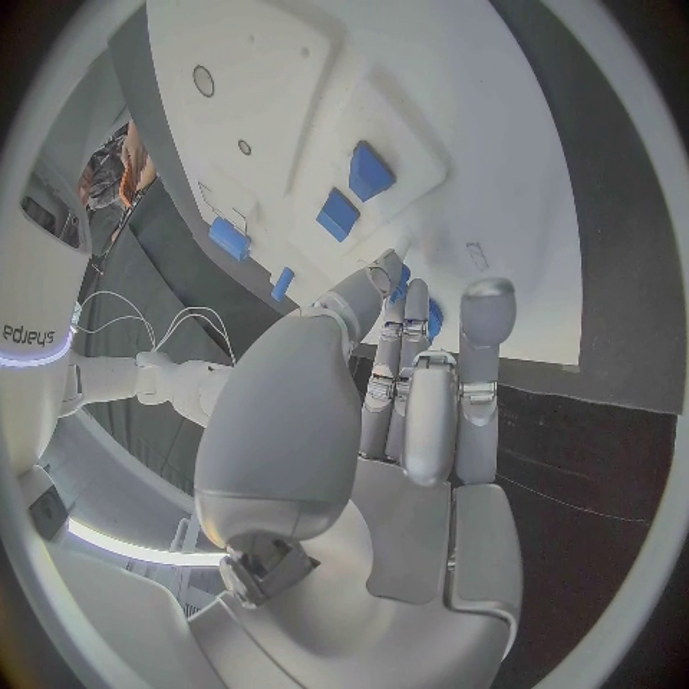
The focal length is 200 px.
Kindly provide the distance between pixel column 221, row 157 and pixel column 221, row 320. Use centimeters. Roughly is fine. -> 111
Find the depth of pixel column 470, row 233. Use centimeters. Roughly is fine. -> 9
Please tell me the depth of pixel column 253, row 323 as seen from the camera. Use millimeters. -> 1050
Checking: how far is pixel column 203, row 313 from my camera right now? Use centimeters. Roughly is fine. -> 103
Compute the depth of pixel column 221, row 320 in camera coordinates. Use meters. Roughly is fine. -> 1.03
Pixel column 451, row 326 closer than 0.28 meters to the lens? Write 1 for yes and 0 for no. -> 1
